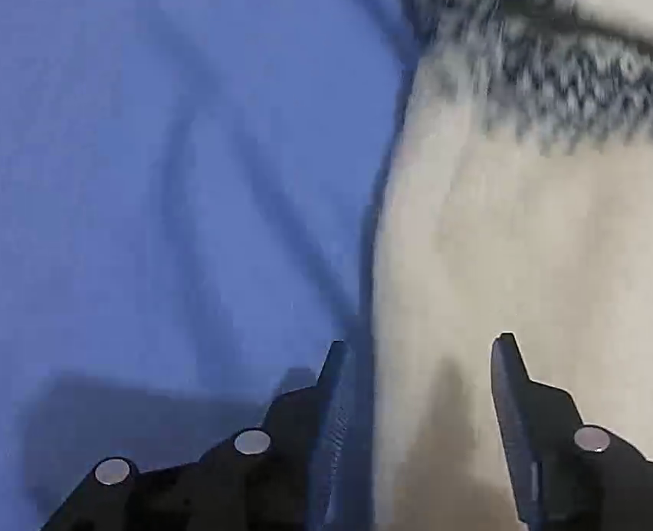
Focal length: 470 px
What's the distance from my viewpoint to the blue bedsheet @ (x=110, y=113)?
20.2 centimetres or so.
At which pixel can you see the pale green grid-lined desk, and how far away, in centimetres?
No pale green grid-lined desk in view, so I can't say.
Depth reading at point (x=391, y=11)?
The depth is 23.8 centimetres.
